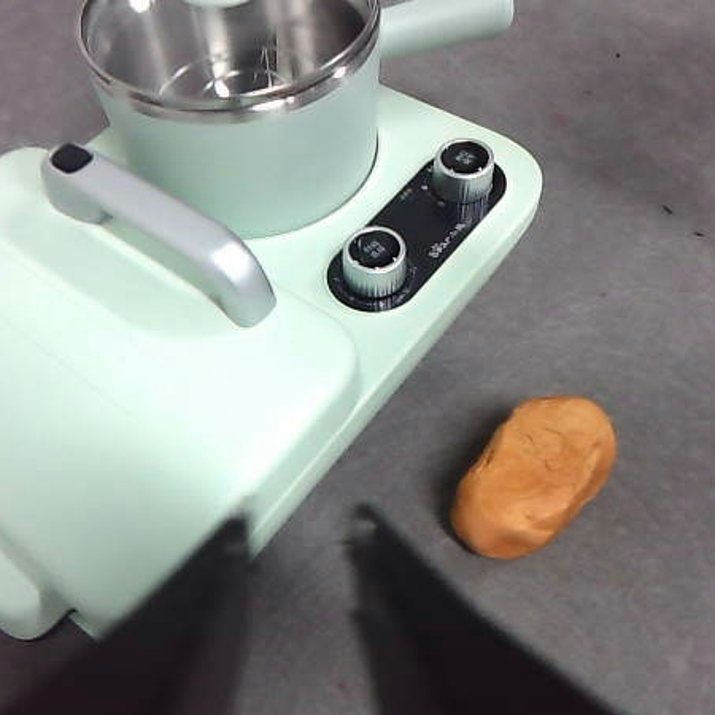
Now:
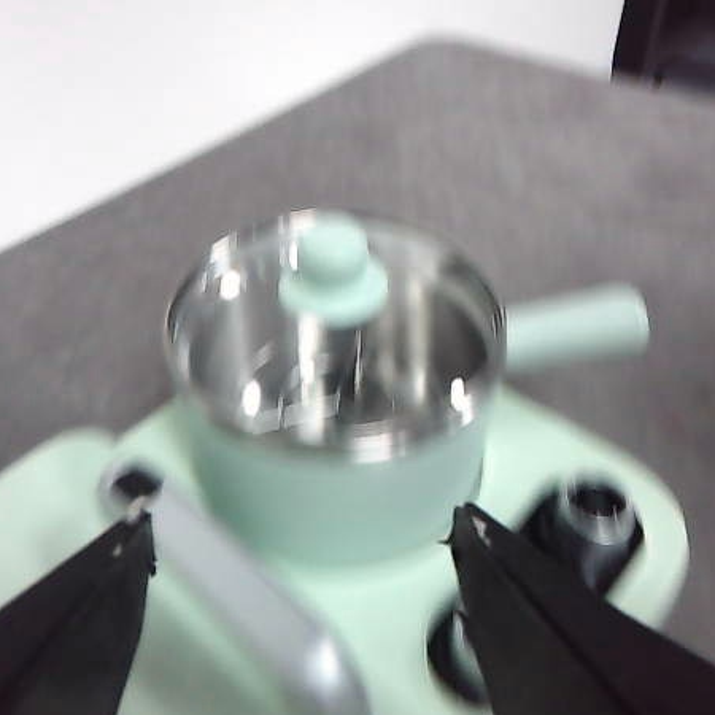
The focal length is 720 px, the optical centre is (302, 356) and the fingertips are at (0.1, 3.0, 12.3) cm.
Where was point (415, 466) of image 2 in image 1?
[304, 113]
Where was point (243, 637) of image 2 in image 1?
[172, 248]
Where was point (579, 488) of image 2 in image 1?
[450, 150]
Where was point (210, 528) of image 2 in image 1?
[139, 180]
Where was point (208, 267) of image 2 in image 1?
out of view
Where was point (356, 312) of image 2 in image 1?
out of view
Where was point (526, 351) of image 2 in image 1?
[405, 35]
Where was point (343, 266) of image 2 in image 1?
out of view
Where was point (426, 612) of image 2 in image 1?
[325, 255]
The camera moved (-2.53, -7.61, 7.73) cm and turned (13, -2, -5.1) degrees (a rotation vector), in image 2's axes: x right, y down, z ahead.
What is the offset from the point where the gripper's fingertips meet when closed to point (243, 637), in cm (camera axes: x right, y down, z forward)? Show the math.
Same point in image 1: (172, 248)
Lens distortion: small
With the camera's turn undone = (172, 248) rotated by (-13, 2, 5.1) degrees = (202, 402)
Parallax in y = 402 − 637 = -235 px
Pixels from centre = 402 − 356 = 46 px
Depth = (focal length × move down − pixels from centre × move ahead) ÷ parallax = (720 × (-7.61) − 46 × 7.73) ÷ (-235) = (-5479.2 − 355.58) ÷ (-235) = -5834.78 ÷ (-235) = 24.8 cm
Right of the camera = (x − centre x) × depth ÷ focal length = (243 − 302) × 24.8 ÷ 720 = -2.0 cm
Down from the camera = (y − centre y) × depth ÷ focal length = (637 − 356) × 24.8 ÷ 720 = 9.7 cm
Offset = (right, down, depth) − fingertips = (-2.0, 9.7, 24.8) − (0.1, 3.0, 12.3) = (-2.1, 6.7, 12.5) cm
Between the fingers? no
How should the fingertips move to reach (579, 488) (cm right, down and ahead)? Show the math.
Same point in image 1: (450, 150)
Lens distortion: small
With the camera's turn undone = (450, 150) rotated by (-13, 2, 5.1) degrees = (481, 332)
Parallax in y = 332 − 488 = -156 px
Pixels from centre = 332 − 356 = -24 px
Depth = (focal length × move down − pixels from centre × move ahead) ÷ parallax = (720 × (-7.61) − (-24) × 7.73) ÷ (-156) = (-5479.2 − (-185.52)) ÷ (-156) = -5293.68 ÷ (-156) = 33.9 cm
Right of the camera = (x − centre x) × depth ÷ focal length = (579 − 302) × 33.9 ÷ 720 = 13.0 cm
Down from the camera = (y − centre y) × depth ÷ focal length = (488 − 356) × 33.9 ÷ 720 = 6.2 cm
Offset = (right, down, depth) − fingertips = (13.0, 6.2, 33.9) − (0.1, 3.0, 12.3) = (12.9, 3.2, 21.6) cm
Between the fingers? no
